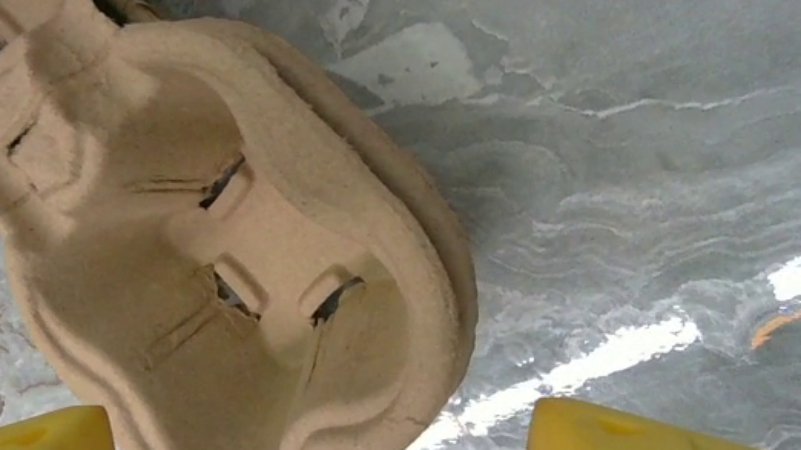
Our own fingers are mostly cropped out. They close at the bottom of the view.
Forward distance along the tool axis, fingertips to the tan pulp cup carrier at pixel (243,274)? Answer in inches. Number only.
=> 3.1
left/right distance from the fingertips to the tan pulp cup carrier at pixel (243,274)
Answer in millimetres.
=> left by 21
